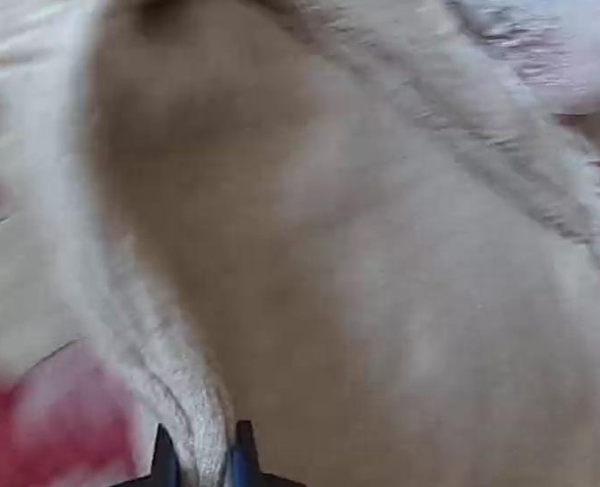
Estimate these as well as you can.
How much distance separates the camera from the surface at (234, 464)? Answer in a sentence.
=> The camera is 0.095 meters from the surface at (234, 464).
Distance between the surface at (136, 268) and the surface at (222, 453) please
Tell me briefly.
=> About 0.043 meters apart.
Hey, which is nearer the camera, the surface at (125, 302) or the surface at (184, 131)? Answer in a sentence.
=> That's the surface at (125, 302).
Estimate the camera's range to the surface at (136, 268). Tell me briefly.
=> Around 0.112 meters.
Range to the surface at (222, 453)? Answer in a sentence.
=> I'd estimate 0.100 meters.
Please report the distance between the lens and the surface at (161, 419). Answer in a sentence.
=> It's roughly 0.103 meters from the lens.
